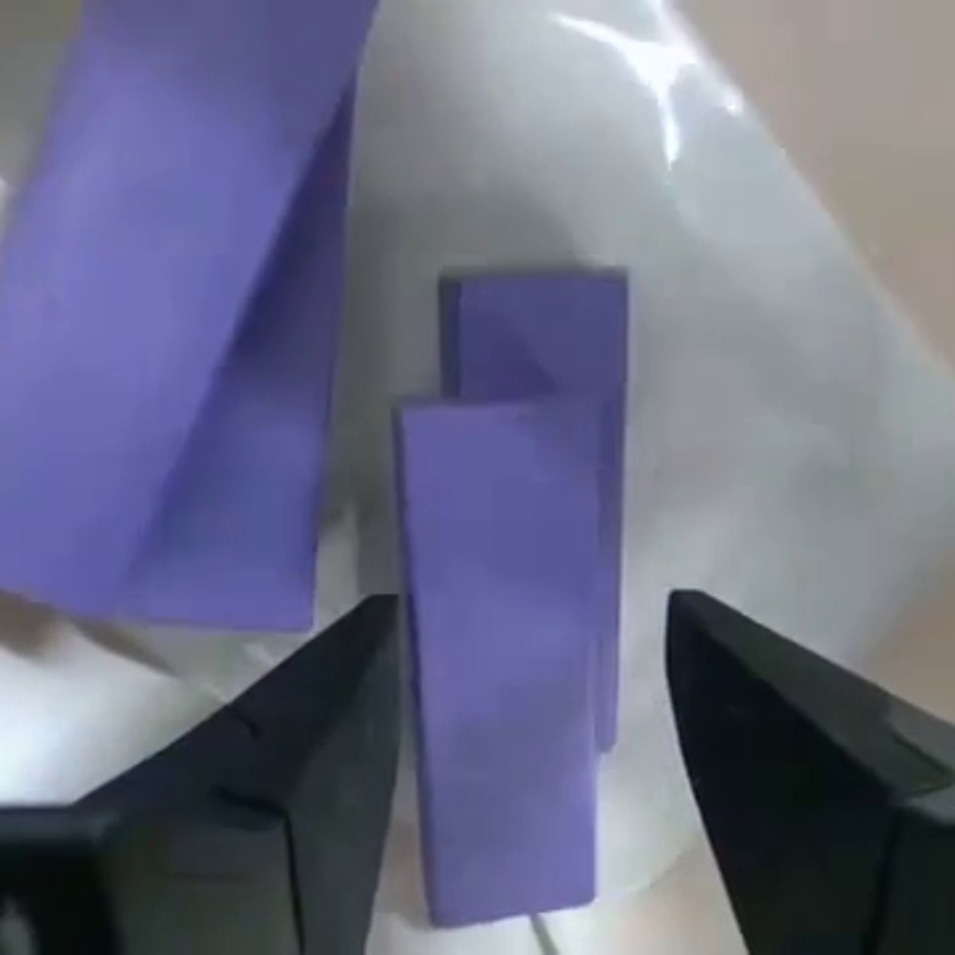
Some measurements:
what sideways move puts the gripper in line with the purple block @ (502, 486)? Measure in m.
left 0.006
Does the blue-purple block @ (118, 500) appear on the left or right relative to the tool tip?
left
the depth at the purple block @ (502, 486)? Measure in m.
0.105
up or down in the picture so the gripper points at the blue-purple block @ (118, 500)
up
How much do I need to move up or down, in my own frame, to center the gripper on the purple block @ (502, 486)? Measure in m.
up 0.018
